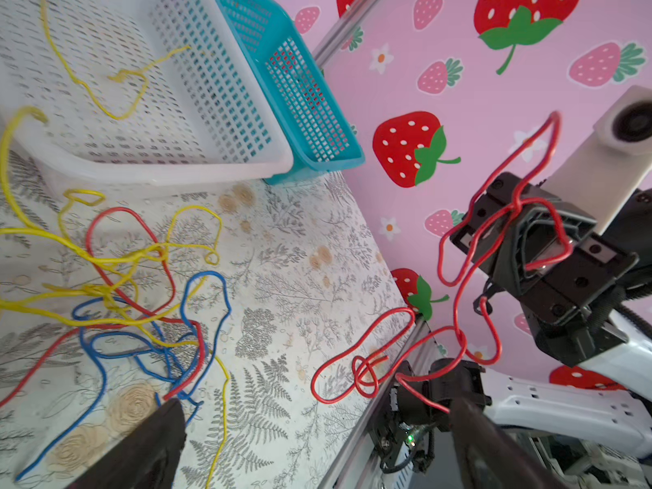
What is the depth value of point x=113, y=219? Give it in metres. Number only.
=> 0.268
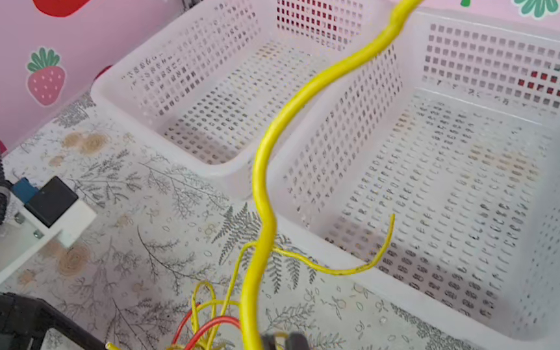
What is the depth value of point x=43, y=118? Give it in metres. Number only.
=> 0.756
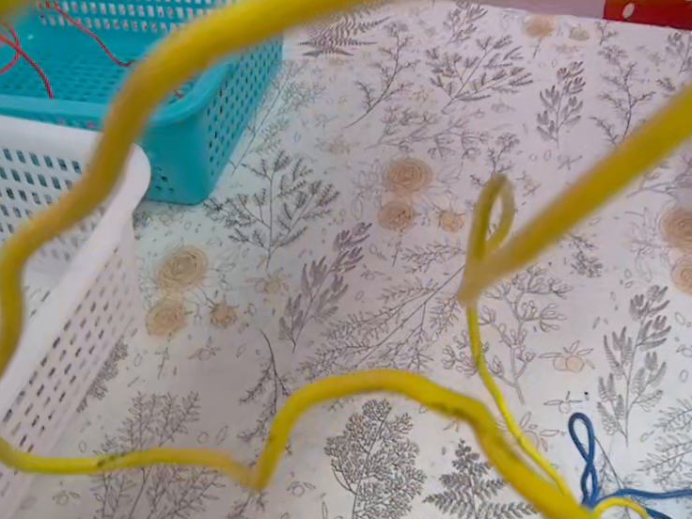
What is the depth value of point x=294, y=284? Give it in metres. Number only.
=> 0.436
